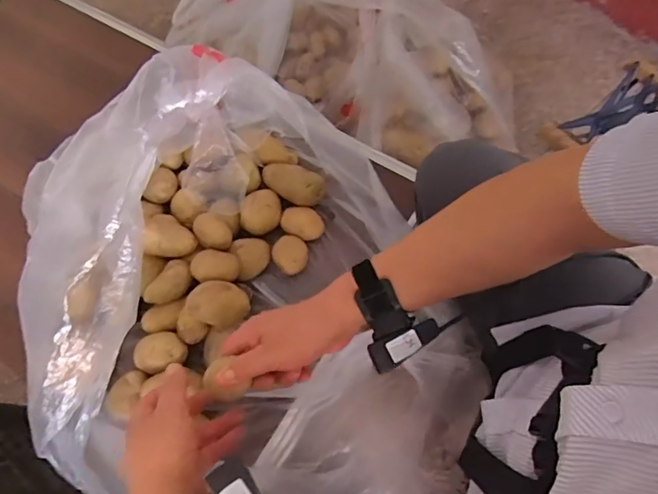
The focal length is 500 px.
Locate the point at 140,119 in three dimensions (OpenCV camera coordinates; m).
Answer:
(-0.209, -0.142, 0.551)

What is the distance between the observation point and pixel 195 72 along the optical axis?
0.607 m

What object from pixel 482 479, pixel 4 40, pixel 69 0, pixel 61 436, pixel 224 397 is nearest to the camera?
pixel 482 479

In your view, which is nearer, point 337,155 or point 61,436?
point 61,436

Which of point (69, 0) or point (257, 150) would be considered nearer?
point (257, 150)

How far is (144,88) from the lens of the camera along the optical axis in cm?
56.5

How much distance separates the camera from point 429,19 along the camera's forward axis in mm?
999

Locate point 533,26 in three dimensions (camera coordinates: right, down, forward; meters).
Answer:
(0.516, -0.556, 1.243)

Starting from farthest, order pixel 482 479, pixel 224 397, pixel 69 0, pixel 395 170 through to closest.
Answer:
pixel 69 0, pixel 395 170, pixel 224 397, pixel 482 479

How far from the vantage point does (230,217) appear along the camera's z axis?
69.4 centimetres

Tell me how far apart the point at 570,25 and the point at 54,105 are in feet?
3.870

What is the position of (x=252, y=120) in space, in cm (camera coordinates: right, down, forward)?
(-11.5, -18.9, 74.2)

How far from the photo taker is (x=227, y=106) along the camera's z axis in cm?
72.7

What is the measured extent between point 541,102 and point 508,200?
834 mm

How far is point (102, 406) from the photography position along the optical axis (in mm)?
619

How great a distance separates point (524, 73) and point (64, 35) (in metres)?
0.988

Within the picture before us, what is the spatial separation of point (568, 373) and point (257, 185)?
18.79 inches

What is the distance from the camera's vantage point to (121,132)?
553mm

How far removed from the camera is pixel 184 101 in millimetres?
550

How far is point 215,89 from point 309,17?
688 millimetres

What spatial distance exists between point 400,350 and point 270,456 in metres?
0.239

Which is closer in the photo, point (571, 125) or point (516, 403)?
point (516, 403)

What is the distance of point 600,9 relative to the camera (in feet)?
4.016
